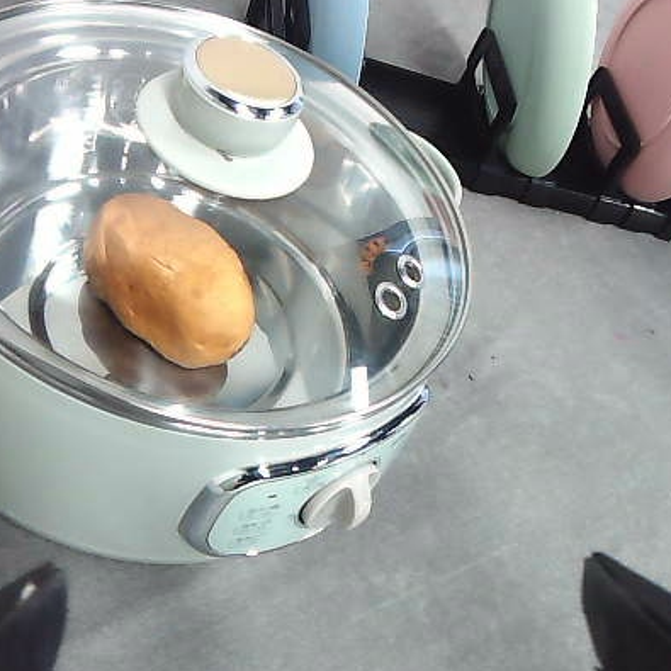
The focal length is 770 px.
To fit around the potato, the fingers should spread 6 cm.
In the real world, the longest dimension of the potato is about 9 cm.
